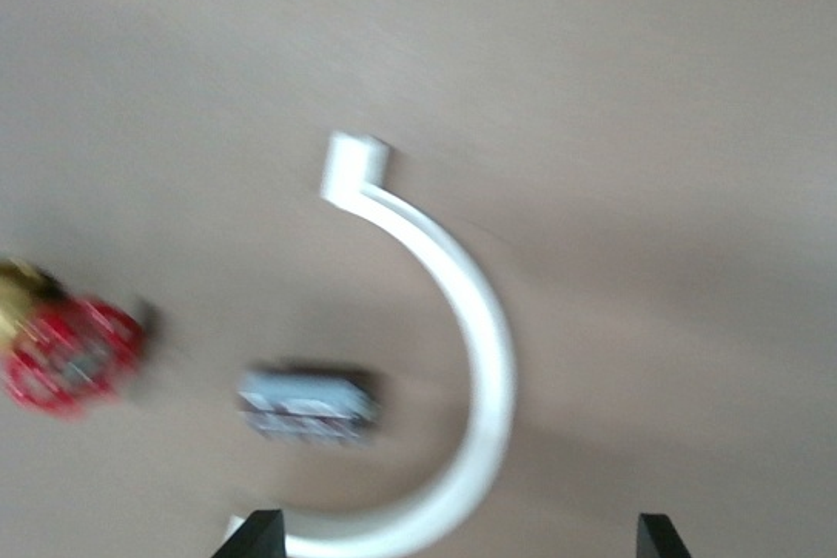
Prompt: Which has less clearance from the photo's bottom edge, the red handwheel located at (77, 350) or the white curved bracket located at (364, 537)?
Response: the white curved bracket

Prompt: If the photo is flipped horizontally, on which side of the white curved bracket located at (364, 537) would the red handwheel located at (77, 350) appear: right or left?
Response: right

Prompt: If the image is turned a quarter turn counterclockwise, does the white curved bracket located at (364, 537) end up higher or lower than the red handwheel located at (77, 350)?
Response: higher

